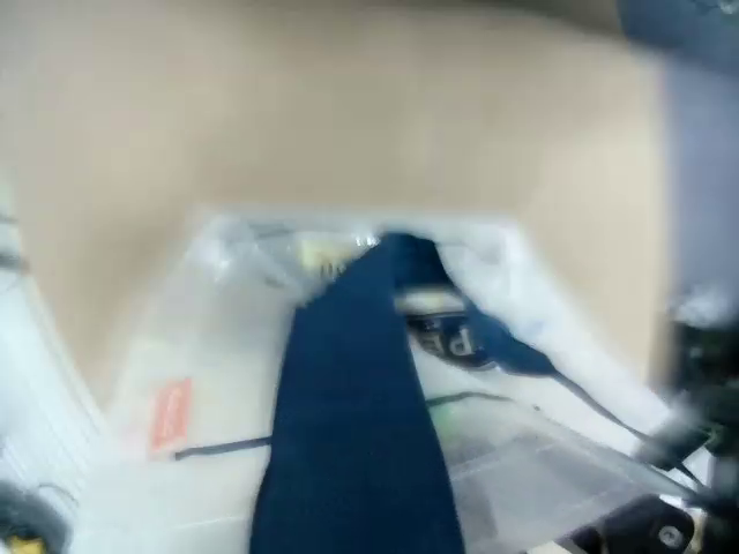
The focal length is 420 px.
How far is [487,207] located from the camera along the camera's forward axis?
0.361 meters

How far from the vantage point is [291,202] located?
1.040ft
